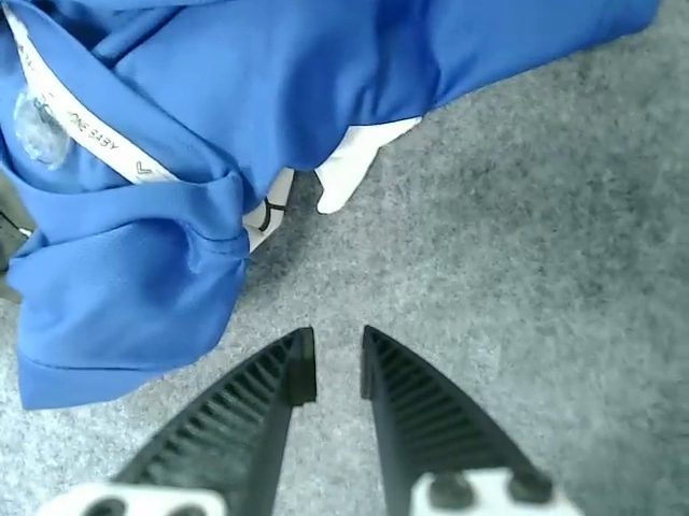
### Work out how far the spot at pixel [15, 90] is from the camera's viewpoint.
17.6 centimetres

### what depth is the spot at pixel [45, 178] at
16.4 centimetres

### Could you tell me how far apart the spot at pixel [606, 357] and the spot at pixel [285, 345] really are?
13.9 centimetres

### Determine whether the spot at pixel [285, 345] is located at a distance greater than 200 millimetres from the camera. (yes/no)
no

